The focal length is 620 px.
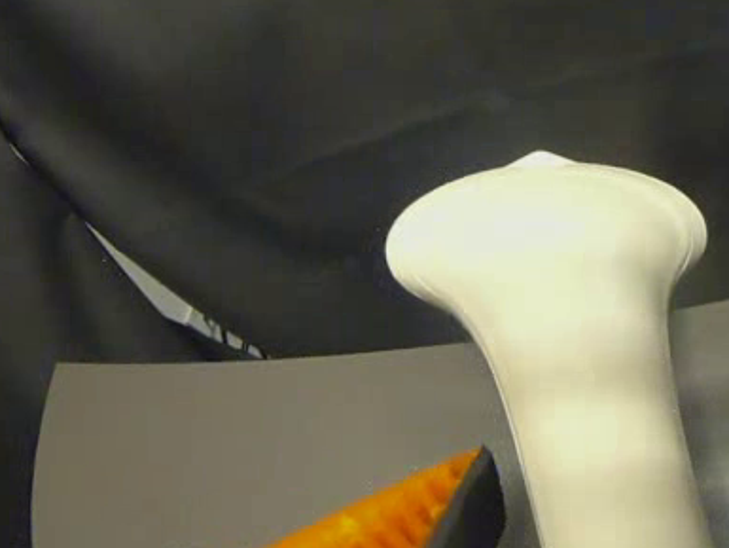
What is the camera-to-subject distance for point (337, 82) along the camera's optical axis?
2.001 ft

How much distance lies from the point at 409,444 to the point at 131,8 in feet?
1.826

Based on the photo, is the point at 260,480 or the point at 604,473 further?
the point at 260,480

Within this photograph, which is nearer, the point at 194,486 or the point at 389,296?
the point at 194,486

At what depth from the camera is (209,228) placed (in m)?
0.773

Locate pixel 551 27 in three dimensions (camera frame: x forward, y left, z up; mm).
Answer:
(522, -163, 266)

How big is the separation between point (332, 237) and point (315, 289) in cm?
10.7

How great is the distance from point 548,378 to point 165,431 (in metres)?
0.209

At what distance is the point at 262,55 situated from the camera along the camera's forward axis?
0.593m

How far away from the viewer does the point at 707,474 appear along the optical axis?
16.4 cm

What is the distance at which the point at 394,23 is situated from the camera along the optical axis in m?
0.554

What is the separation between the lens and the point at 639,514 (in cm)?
13.0

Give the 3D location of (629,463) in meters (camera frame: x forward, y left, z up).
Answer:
(0.139, -0.061, -0.056)

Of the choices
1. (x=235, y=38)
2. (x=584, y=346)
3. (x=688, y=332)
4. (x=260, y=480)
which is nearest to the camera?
(x=584, y=346)

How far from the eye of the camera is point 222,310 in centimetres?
88.4

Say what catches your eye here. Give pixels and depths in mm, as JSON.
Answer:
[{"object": "garment steamer", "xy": [606, 404], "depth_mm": 149}]

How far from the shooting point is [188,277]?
0.831 metres

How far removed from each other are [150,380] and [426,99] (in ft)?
1.410
